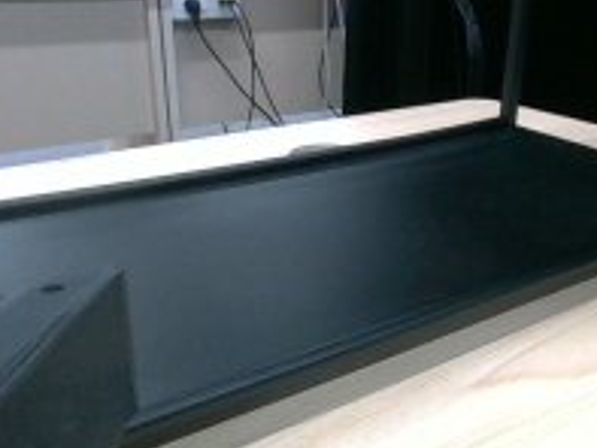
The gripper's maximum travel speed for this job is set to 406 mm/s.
Input: How far off is pixel (174,292) from whoever took this picture?
Output: 24.6 centimetres
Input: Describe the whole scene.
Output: A large, dark, flat tray-like surface with raised edges rests on a light wooden tabletop, with a dark angular piece at the lower left. Behind the table are a pale wall or panel with plugs and hanging cords, and a very dark area on the right.
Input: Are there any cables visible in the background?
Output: Yes, there are.
Input: the depth at pixel (586,425)?
Output: 18.3 centimetres
Input: What is the distance between the camera and pixel (589,385)?
Output: 20.0 centimetres
Input: Report the depth value at the tray at (328,255).
Output: 27.5 centimetres
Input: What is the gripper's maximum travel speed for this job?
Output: 406 mm/s
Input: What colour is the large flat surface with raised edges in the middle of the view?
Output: Black
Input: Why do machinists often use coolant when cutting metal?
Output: Coolant carries away heat and reduces friction, which helps the cutting tool last longer.
